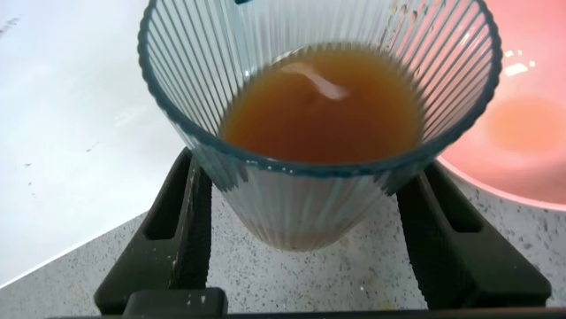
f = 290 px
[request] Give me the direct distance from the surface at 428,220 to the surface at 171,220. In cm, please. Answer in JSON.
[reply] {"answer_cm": 8}
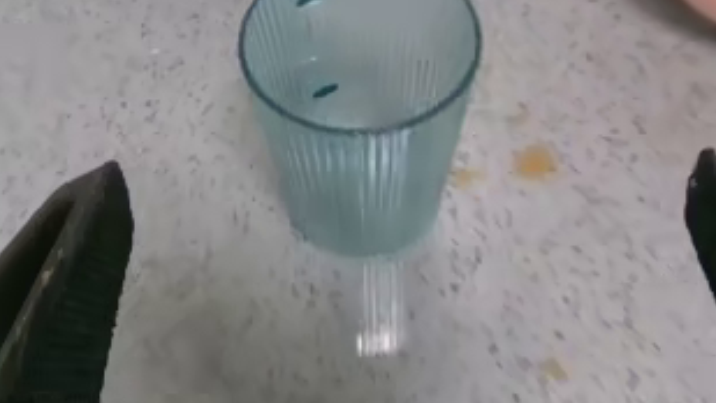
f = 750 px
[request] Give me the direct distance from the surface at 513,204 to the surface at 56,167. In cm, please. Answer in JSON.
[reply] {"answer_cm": 22}
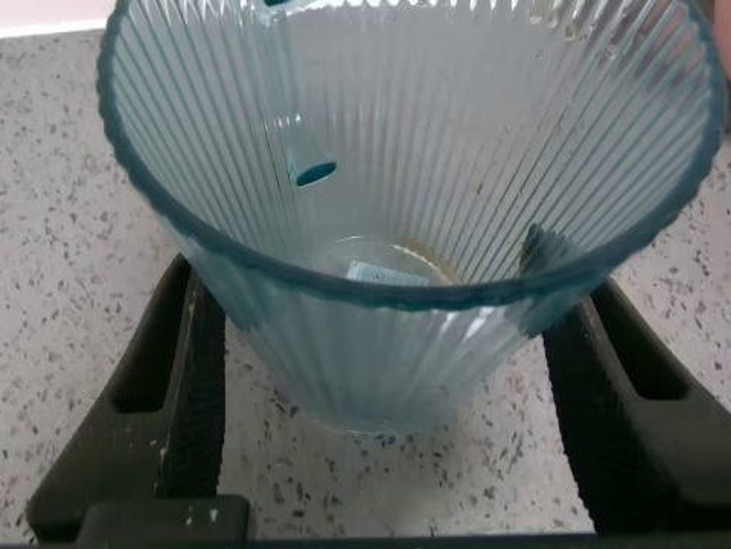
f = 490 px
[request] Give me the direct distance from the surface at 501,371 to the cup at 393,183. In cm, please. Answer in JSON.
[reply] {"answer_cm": 8}
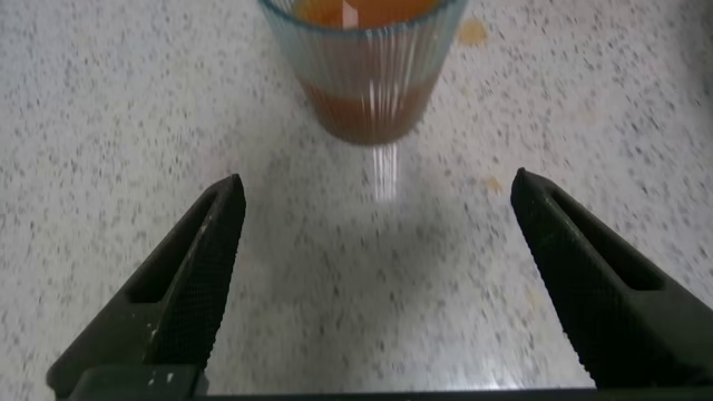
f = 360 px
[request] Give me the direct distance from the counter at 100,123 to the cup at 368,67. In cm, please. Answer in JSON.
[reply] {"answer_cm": 20}
